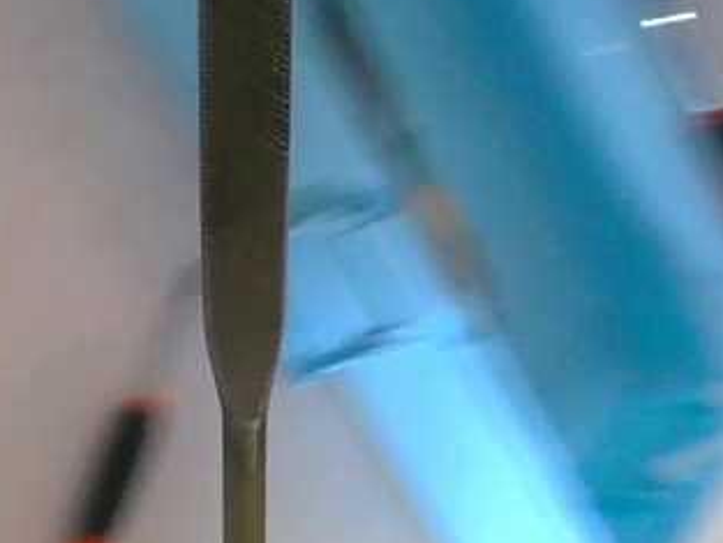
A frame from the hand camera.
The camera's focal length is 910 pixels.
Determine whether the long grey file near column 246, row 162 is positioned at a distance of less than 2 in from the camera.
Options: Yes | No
No

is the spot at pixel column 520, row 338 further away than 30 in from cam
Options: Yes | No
No

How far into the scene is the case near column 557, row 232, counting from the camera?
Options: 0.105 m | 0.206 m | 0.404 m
0.404 m

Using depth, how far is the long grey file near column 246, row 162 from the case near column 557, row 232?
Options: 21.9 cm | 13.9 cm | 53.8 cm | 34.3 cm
34.3 cm

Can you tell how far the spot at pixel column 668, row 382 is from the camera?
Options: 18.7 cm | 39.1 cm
39.1 cm

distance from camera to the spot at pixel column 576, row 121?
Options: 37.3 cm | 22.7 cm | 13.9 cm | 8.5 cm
37.3 cm

